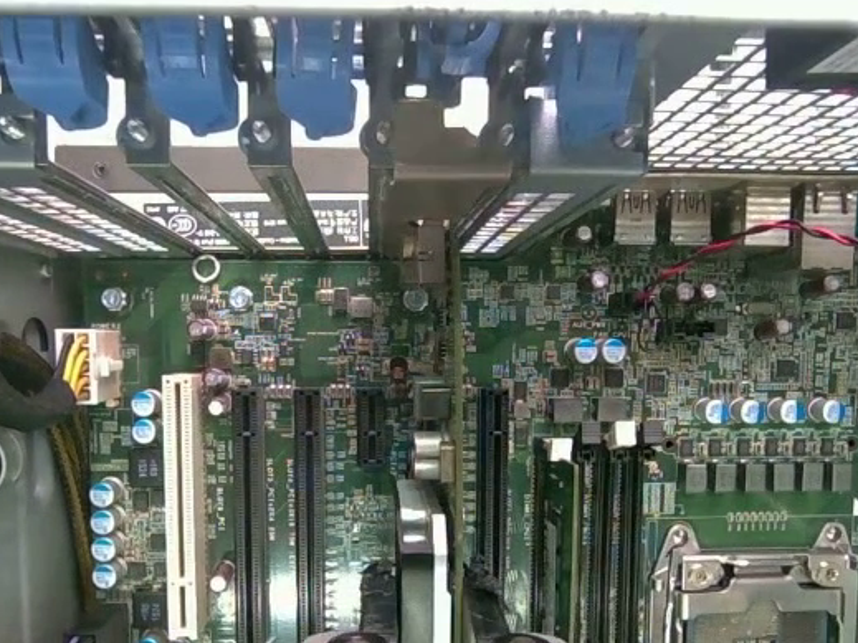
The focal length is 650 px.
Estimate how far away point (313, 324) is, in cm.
21.9
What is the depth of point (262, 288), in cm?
21.7
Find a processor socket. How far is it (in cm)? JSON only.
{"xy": [766, 620], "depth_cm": 22.8}
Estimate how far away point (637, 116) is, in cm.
10.9
